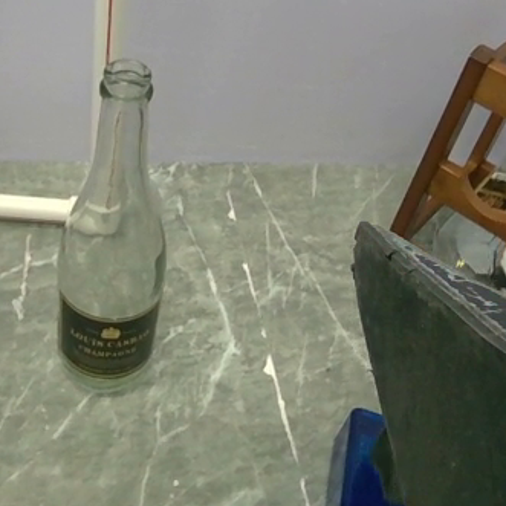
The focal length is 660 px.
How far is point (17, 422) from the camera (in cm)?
52.9
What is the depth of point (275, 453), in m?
0.538
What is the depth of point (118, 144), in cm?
41.9
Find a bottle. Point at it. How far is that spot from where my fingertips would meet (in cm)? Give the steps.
Where the fingertips would meet: pixel (166, 234), depth ≈ 14.9 cm
Bottle: pixel (112, 240), depth ≈ 45.8 cm
Forward = object depth - fingertip depth = 45.8 - 14.9 = 30.9 cm
Right of the fingertips ≈ -5.0 cm
Down from the fingertips ≈ 4.0 cm
Distance = sqrt(forward^2 + right^2 + down^2) = sqrt(30.9^2 + (-5.0)^2 + 4.0^2) = 31.6 cm
